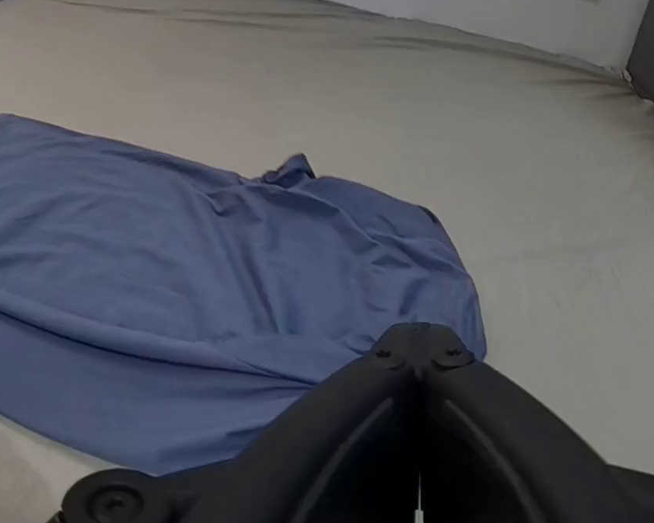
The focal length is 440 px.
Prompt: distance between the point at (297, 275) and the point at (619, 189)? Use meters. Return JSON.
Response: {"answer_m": 0.548}

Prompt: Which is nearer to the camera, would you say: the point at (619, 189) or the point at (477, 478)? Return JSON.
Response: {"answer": "point at (477, 478)"}

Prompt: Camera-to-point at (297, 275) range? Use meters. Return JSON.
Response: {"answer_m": 0.421}

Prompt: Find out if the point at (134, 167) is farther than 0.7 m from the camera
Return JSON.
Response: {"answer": false}

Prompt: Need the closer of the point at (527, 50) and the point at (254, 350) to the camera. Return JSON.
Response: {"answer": "point at (254, 350)"}

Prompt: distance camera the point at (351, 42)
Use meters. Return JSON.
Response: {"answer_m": 0.929}

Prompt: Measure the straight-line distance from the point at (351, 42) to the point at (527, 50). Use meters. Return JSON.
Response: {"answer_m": 0.563}

